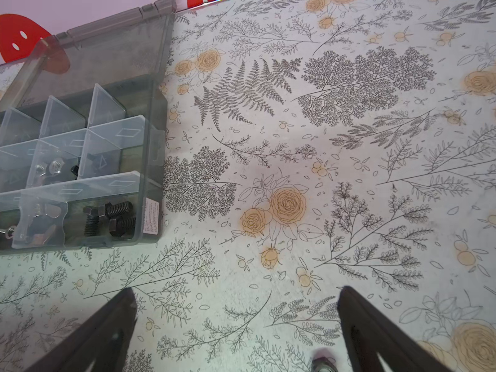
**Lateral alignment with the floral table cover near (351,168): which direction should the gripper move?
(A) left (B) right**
(B) right

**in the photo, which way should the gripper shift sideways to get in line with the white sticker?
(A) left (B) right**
(A) left

